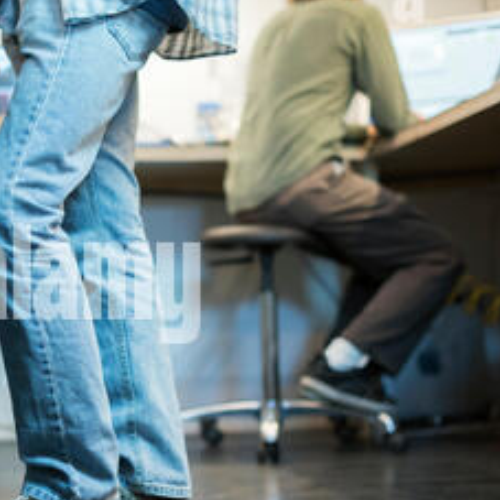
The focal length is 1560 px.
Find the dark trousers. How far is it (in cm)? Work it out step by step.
Pixel: (373, 256)
Opposite edges: (309, 175), (426, 329)
Span in the image = sqrt((426 - 309)^2 + (329 - 175)^2) = 193 px
Physical span: about 58.3 cm
Depth = focal length * physical span / span in the image = 1560 * 58.3 / 193 = 471.2 cm
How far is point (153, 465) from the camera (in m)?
2.806
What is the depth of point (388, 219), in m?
4.656
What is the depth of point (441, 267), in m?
4.709
